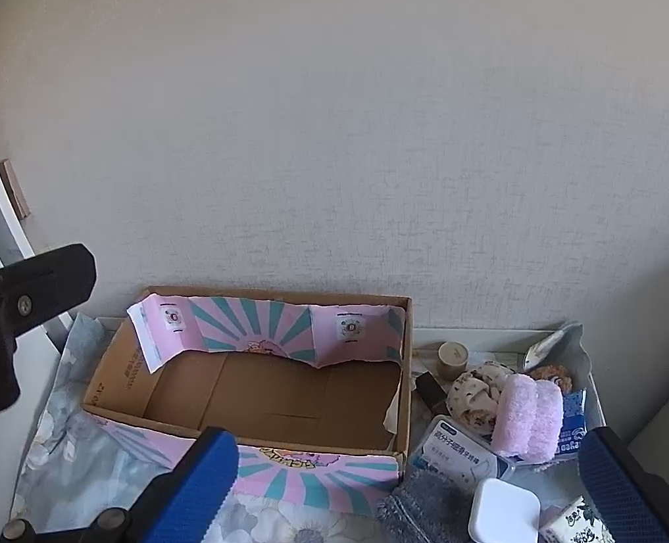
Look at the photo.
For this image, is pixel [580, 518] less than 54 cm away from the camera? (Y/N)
Y
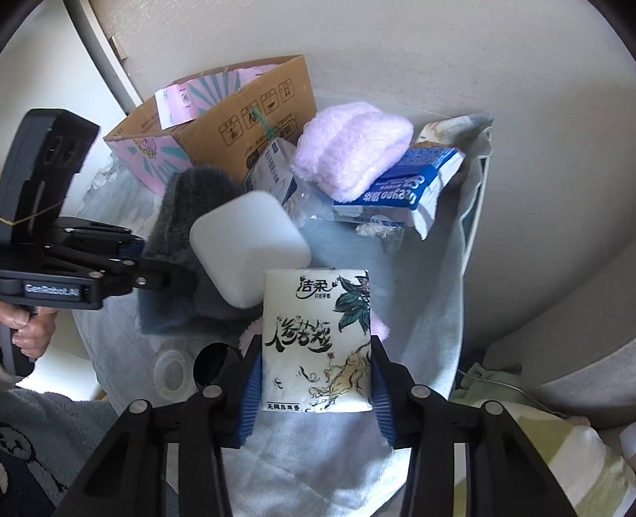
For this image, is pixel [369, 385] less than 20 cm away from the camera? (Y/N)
Y
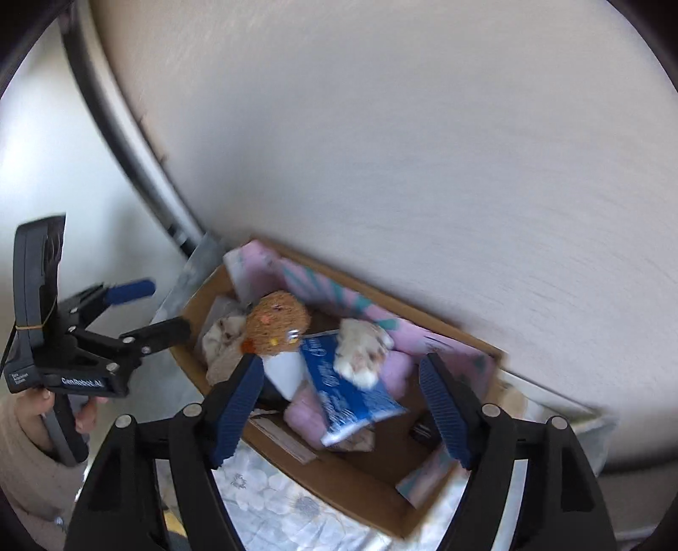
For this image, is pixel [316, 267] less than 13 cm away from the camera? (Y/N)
N
